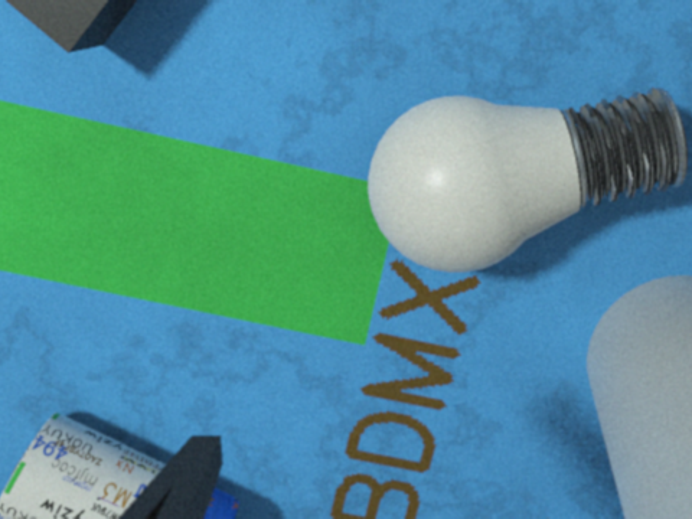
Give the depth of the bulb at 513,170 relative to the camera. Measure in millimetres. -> 185 millimetres.
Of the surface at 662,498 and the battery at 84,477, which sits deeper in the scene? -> The battery at 84,477.
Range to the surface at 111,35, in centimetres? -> 21.8 centimetres.
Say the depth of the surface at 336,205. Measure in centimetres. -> 23.0 centimetres.
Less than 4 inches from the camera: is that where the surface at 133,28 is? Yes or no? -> No.
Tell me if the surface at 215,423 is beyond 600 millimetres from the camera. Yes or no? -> No.
